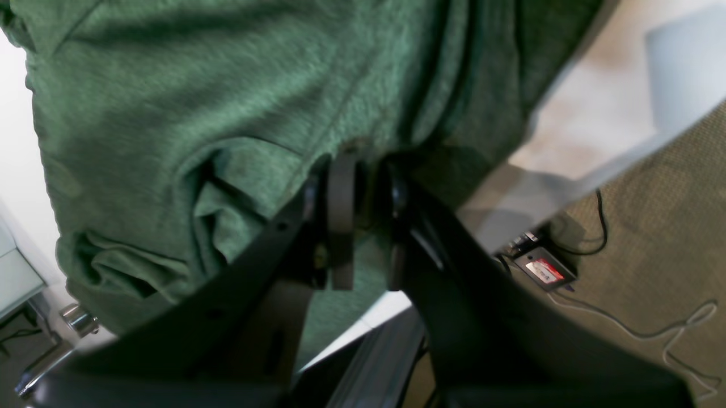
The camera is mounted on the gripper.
Measured from the camera, the closer of the point at (547, 101) and the point at (151, 355) is the point at (151, 355).
Going straight from the point at (713, 259) to the point at (700, 202) covers 0.163 m.
From the camera, the point at (585, 177) is more distant than the point at (156, 390) by 0.078 m.
From the point at (156, 390) to the point at (151, 355) it is 0.013 m.
The picture puts the point at (700, 202) at a depth of 0.736 m.
Measured from the camera, the farther of the point at (590, 285) and the point at (713, 259) is the point at (590, 285).
The actual distance between the point at (547, 101) and the point at (585, 177) is close to 0.034 m.
